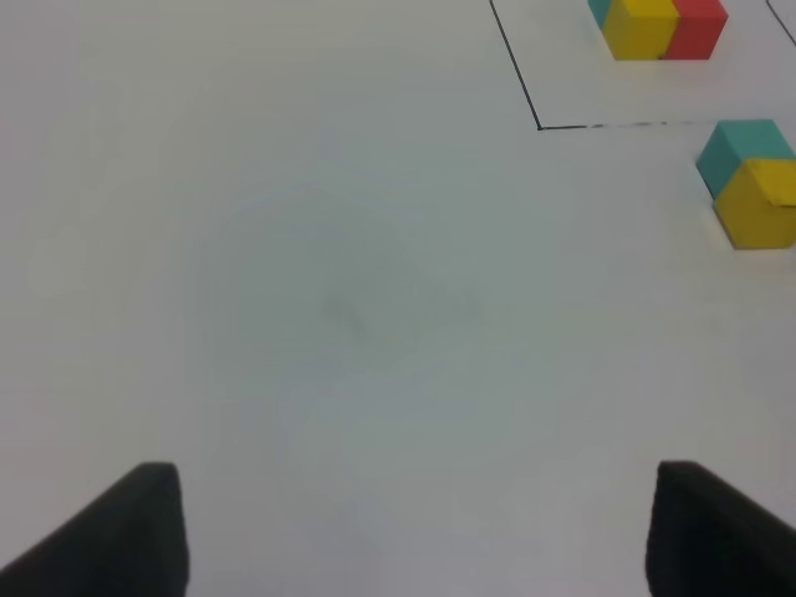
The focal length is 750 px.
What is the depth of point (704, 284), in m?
0.448
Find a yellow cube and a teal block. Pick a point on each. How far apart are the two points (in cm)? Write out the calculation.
Yellow cube: pixel (755, 205), depth ≈ 44.6 cm
Teal block: pixel (736, 142), depth ≈ 47.6 cm
Difference across the image ≈ 4.3 cm
Depth difference = 47.6 − 44.6 = 3.0 cm
Total distance = √(difference across the image² + depth difference²) = √(4.3² + 3.0²) = 5.2 cm
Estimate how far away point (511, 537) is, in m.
0.349
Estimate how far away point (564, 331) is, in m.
0.422
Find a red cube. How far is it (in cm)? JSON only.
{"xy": [703, 18], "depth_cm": 55.0}
